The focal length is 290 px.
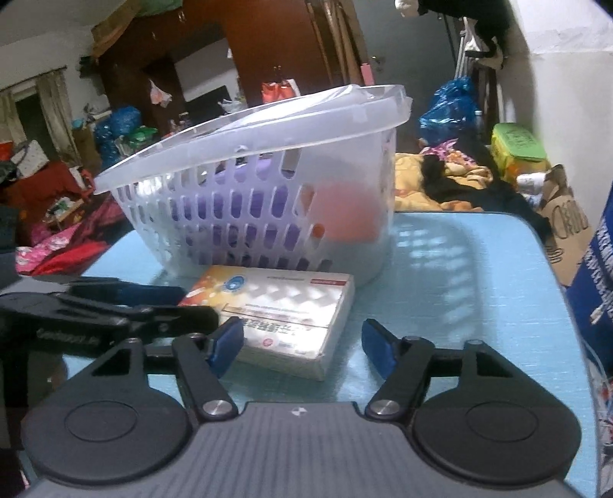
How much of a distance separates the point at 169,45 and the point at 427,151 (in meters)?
2.68

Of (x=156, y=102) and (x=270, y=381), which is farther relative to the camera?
(x=156, y=102)

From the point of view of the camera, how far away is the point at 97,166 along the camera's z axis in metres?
2.75

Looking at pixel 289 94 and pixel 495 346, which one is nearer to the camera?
pixel 495 346

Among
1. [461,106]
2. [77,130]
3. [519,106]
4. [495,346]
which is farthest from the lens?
[77,130]

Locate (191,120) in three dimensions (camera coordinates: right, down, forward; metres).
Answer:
(-1.275, -1.530, 2.786)

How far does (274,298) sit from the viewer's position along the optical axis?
18.1 centimetres

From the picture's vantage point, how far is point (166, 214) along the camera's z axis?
8.77 inches

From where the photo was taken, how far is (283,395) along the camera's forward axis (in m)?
0.15

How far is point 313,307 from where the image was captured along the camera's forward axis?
0.17 meters

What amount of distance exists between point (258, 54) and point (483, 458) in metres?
2.62

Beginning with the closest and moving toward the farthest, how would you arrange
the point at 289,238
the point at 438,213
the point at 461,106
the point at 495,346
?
the point at 495,346
the point at 289,238
the point at 438,213
the point at 461,106

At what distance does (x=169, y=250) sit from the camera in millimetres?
260

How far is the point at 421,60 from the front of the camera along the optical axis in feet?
6.10

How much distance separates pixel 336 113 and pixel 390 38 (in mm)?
2547

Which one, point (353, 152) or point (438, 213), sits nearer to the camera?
point (353, 152)

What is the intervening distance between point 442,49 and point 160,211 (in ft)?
8.63

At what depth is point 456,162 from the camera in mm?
908

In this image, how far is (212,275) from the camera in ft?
0.73

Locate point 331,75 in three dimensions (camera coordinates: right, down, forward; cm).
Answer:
(22.1, -146.7, 198.5)

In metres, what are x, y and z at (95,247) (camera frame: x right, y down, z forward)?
(-0.848, -0.033, 0.937)

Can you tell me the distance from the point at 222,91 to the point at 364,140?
118.53 inches

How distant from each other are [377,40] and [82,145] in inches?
140.02
